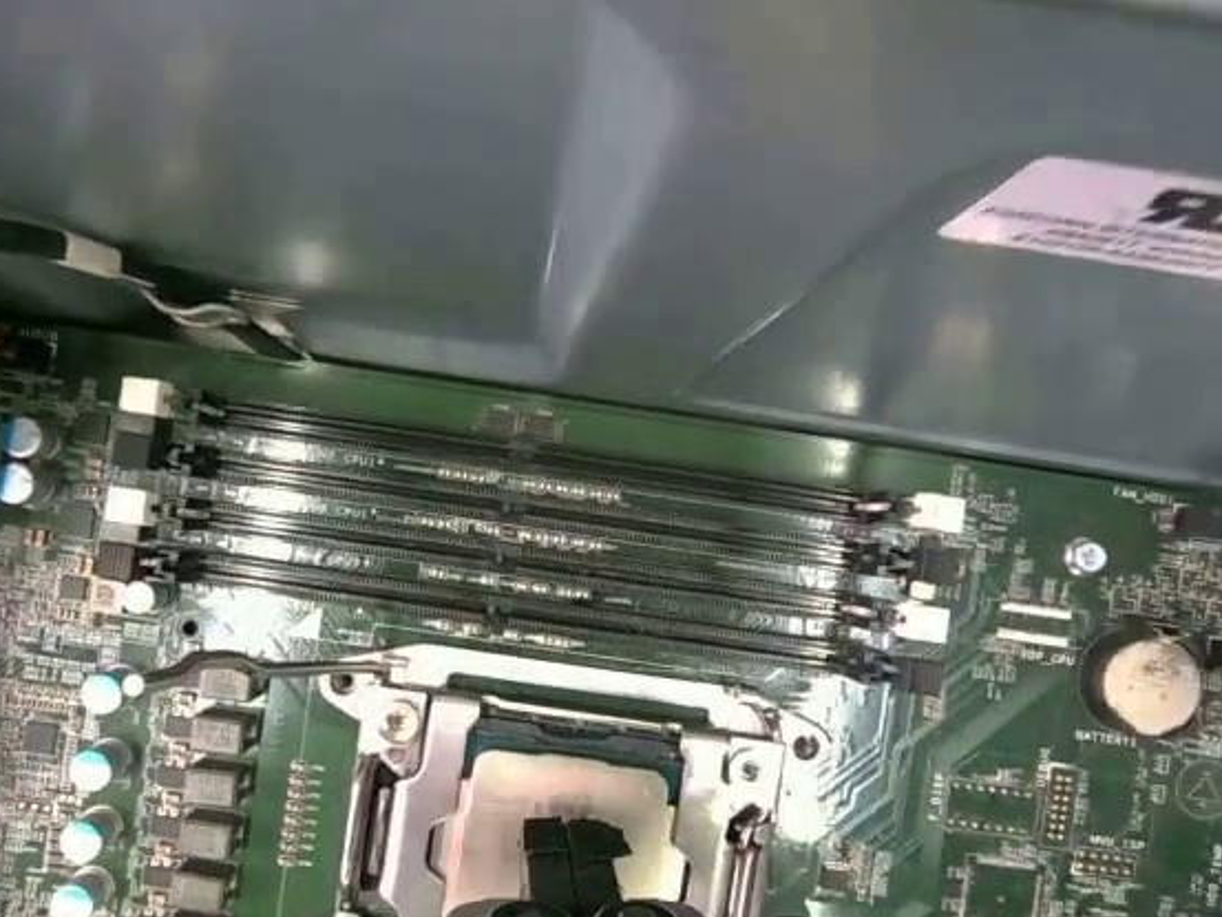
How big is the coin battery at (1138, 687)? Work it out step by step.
True span ~ 2.1 cm
Endpoints: (1118, 728), (1165, 633)
Apparent span = sqrt((1165 - 1118)**2 + (728 - 633)**2) = 106 px
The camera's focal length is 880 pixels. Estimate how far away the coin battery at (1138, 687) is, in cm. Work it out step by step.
Depth = focal length * true span / apparent span = 880 * 2.1 / 106 = 17.4 cm
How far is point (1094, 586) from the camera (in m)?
0.18
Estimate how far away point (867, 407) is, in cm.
15.6
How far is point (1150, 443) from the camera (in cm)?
14.9
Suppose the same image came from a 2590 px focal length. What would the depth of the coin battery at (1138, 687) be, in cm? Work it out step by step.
Depth = focal length * true span / apparent span = 2590 * 2.1 / 106 = 51.3 cm
